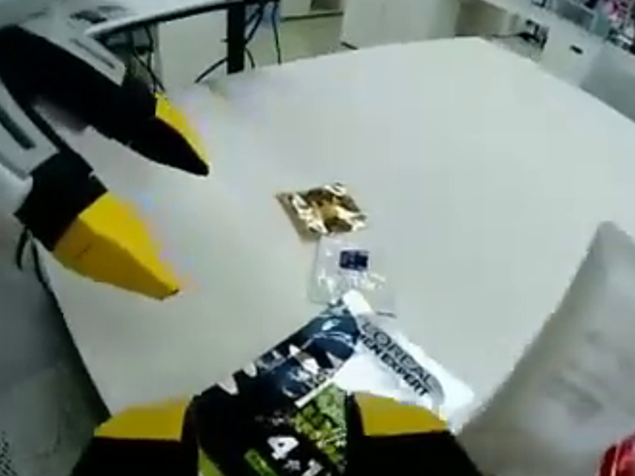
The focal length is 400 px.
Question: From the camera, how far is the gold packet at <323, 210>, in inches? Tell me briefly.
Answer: Along the camera's viewing axis, the gold packet at <323, 210> is 14.0 inches out.

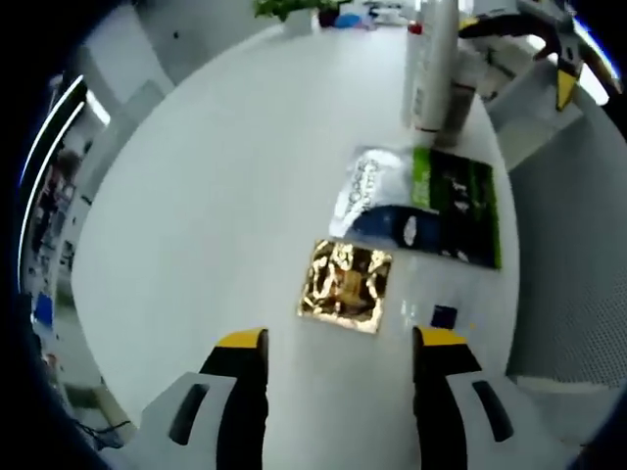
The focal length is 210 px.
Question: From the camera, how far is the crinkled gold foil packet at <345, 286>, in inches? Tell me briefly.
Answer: Along the camera's viewing axis, the crinkled gold foil packet at <345, 286> is 6.2 inches out.

